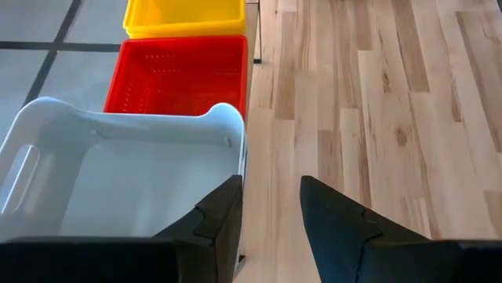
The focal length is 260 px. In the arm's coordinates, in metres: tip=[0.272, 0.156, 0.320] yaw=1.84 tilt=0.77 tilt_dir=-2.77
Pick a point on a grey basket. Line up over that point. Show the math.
Grey basket: at (118, 168)
Spot straight below the gripper: (278, 238)
Error right in the image ≈ -0.190 m
Error up in the image ≈ 0.069 m
Image right, in the arm's axes = (cos(yaw), sin(yaw)) = (cos(1.84), sin(1.84)) = (-0.266, 0.964)
Image up, in the arm's axes = (-sin(yaw), cos(yaw)) = (-0.964, -0.266)
Move = error right * image right + error up * image up = -0.190 * (-0.266, 0.964) + 0.069 * (-0.964, -0.266) = (-0.016, -0.202) m
New position = tip + move = (0.272, 0.156) + (-0.016, -0.202) = (0.256, -0.046) m
Distance to move = sqrt((-0.016)^2 + (-0.202)^2) = 0.203 m
Lined up before the move (within 0.02 m)? 0.203 >= 0.02, so no
